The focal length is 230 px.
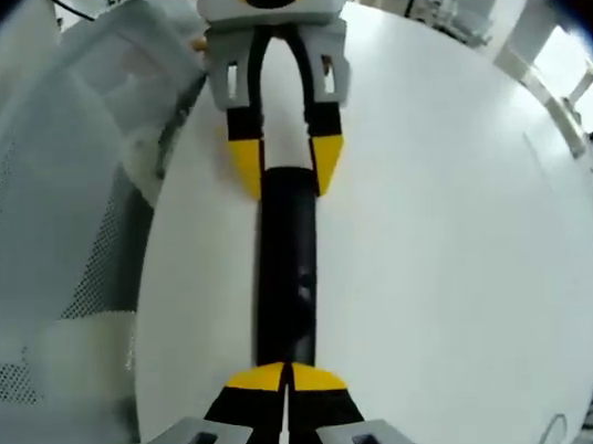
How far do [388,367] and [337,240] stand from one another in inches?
4.03

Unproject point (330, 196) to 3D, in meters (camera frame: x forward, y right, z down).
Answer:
(0.181, 0.026, -0.020)

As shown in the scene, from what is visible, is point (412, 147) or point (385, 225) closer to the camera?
point (385, 225)

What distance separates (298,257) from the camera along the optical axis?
0.477 ft

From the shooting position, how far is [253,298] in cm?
14.9

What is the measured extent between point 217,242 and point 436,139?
9.75 inches

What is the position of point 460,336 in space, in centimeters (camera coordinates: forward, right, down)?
(14.4, 14.1, 9.1)

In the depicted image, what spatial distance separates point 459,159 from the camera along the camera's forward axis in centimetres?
21.3

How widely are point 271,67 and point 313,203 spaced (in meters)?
0.202

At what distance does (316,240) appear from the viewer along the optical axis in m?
0.167

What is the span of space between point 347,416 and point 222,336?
11.0 centimetres

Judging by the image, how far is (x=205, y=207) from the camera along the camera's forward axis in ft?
0.561

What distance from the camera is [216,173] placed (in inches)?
7.18

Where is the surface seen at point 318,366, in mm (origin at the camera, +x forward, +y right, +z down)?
(134, 16, 95)

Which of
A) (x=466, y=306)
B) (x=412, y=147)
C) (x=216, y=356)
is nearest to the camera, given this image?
(x=216, y=356)

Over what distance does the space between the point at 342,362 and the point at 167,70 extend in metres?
0.340

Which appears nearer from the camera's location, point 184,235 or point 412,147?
point 184,235

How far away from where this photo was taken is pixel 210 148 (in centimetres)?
19.2

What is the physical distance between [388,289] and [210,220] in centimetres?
14.2

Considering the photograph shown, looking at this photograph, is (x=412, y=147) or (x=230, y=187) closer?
(x=230, y=187)

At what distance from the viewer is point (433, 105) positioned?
24.5 cm

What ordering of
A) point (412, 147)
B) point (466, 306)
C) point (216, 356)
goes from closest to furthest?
point (216, 356), point (466, 306), point (412, 147)

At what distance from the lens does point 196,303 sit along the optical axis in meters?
0.144
